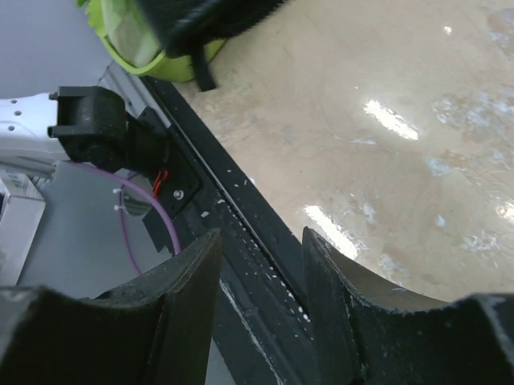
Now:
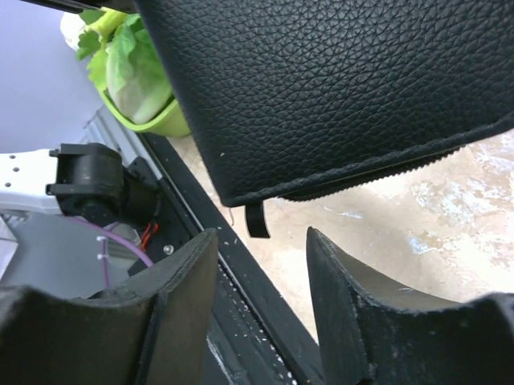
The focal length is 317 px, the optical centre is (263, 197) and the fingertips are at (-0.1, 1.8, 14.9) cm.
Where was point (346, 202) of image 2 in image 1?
[358, 128]
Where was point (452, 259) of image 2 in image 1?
[478, 178]
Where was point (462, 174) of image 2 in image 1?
[492, 81]
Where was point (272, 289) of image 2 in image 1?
[283, 228]
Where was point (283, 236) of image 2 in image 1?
[291, 171]
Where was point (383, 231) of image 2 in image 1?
[399, 155]
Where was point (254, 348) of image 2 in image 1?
[264, 285]
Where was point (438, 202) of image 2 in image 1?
[462, 116]
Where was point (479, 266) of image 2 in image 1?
[508, 184]
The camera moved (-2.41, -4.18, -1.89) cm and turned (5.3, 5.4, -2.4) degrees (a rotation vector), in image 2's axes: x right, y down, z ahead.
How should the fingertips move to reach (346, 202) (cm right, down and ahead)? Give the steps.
Match in image 1: (358, 128)
Lens distortion: small
With the camera's turn undone = (358, 128) rotated by (-5.3, -5.4, 2.4) degrees = (327, 163)
Disparity in y = 163 - 202 = -39 px
Pixels from centre = 163 - 197 = -34 px
Depth = (focal length × move down - pixels from centre × move ahead) / disparity = (317 × (-4.18) - (-34) × (-1.89)) / (-39) = (-1325.06 - 64.26) / (-39) = -1389.32 / (-39) = 35.6 cm
Right of the camera = (x - centre x) × depth / focal length = (346 - 263) × 35.6 / 317 = 9.3 cm
Down from the camera = (y - centre y) × depth / focal length = (202 - 197) × 35.6 / 317 = 0.6 cm
Offset = (right, down, depth) - fingertips = (9.3, 0.6, 35.6) - (-0.1, 1.8, 14.9) = (9.4, -1.2, 20.7) cm
Is that point where the fingertips would close? no
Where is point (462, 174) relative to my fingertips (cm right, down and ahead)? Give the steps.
Match in image 1: (492, 81)
Lens distortion: small
With the camera's turn undone = (492, 81) rotated by (-5.3, -5.4, 2.4) degrees = (448, 127)
Disparity in y = 127 - 174 = -47 px
Pixels from centre = 127 - 197 = -70 px
Depth = (focal length × move down - pixels from centre × move ahead) / disparity = (317 × (-4.18) - (-70) × (-1.89)) / (-47) = (-1325.06 - 132.3) / (-47) = -1457.36 / (-47) = 31.0 cm
Right of the camera ≈ 19.7 cm
Down from the camera ≈ -2.3 cm
Offset = (right, down, depth) - fingertips = (19.7, -2.3, 31.0) - (-0.1, 1.8, 14.9) = (19.8, -4.1, 16.1) cm
Is that point where the fingertips would close? no
